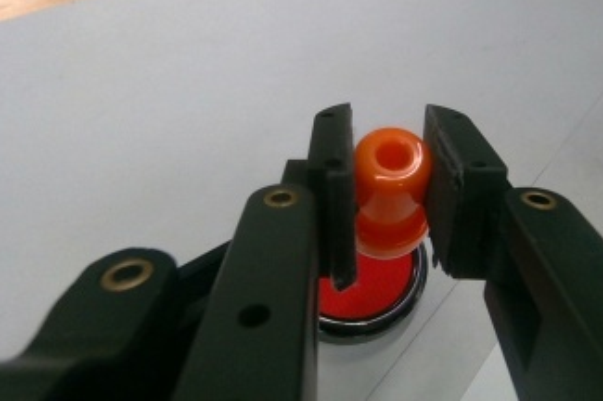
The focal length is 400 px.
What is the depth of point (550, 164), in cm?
23.8
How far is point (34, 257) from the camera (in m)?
0.160
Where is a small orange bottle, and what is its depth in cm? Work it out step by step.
Location: (390, 153)
Edge pixels: (393, 129), (393, 257)
Size in pixels = 257 - 129 = 128 px
Physical size ≈ 3.3 cm
Distance from the camera = focal length × physical size / size in pixels = 400 × 3.3 / 128 = 10.3 cm
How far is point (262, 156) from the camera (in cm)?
20.9
